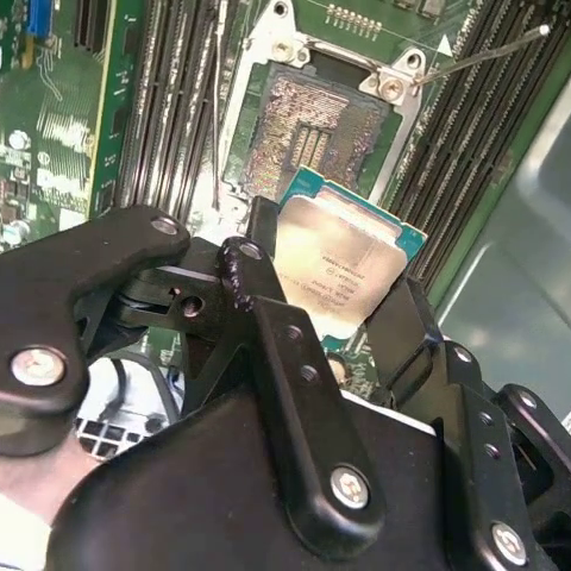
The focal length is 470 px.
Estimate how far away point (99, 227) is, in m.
0.093
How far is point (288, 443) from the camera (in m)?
0.065
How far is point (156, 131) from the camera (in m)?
0.202
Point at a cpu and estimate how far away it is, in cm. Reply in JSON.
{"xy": [345, 265], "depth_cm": 14.1}
